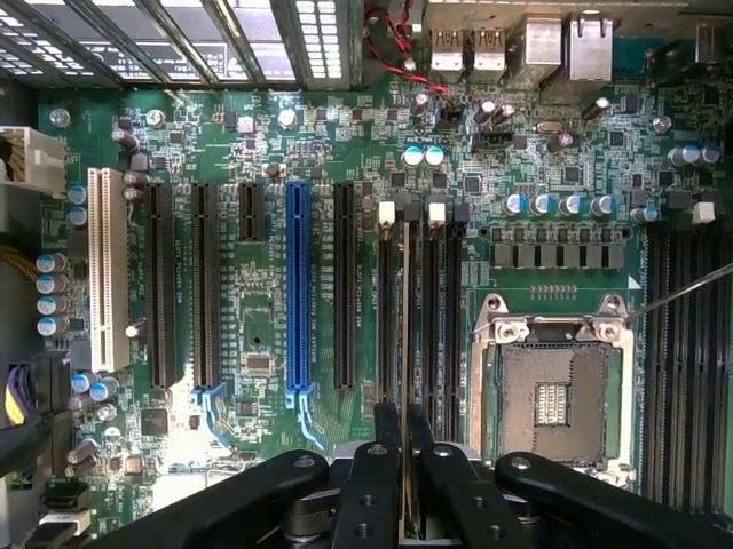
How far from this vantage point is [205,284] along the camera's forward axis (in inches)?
7.62

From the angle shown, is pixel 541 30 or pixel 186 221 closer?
pixel 541 30

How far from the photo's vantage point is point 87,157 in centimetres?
19.9

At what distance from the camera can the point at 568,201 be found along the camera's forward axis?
0.198m

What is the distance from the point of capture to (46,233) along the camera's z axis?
20.0 centimetres

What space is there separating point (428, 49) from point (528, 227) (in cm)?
8.9

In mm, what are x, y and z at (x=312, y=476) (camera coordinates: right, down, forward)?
(-11, 42, 95)

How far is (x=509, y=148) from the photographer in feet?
0.669

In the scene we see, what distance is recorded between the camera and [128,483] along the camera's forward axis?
8.09 inches

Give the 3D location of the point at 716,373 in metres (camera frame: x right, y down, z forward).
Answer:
(0.164, 0.044, 0.208)

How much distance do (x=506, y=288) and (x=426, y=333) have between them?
4.2 centimetres

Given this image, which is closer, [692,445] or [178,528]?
[178,528]

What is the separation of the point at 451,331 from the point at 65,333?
174 millimetres

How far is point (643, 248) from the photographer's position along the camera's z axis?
20.7 centimetres

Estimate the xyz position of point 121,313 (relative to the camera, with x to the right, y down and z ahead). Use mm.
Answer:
(-106, 15, 194)

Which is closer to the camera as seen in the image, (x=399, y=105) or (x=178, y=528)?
(x=178, y=528)

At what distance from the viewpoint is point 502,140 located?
0.642ft

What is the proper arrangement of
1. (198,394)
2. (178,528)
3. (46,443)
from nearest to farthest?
(178,528), (46,443), (198,394)

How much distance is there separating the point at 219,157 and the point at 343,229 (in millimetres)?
65

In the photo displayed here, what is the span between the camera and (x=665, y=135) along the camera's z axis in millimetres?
206

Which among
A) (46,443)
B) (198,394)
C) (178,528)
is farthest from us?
(198,394)

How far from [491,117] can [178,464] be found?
8.40 inches

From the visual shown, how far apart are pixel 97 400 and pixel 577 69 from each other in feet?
0.798
